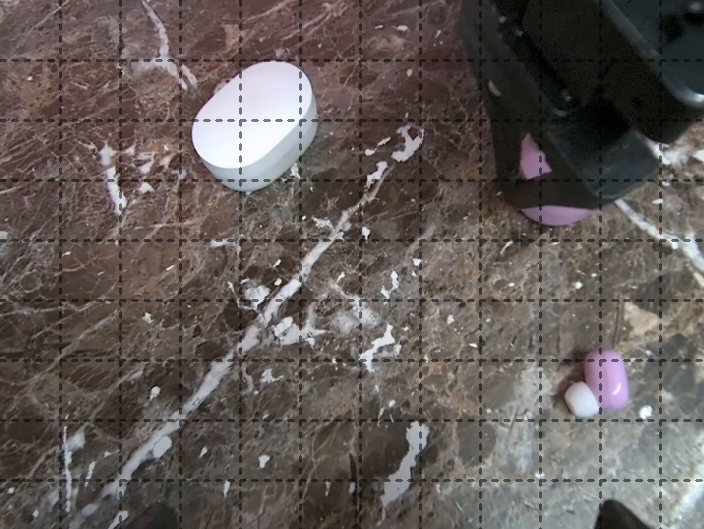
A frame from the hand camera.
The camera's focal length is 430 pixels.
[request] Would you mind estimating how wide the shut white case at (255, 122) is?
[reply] Around 59 millimeters
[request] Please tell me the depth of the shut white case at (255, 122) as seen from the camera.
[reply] Around 187 millimeters
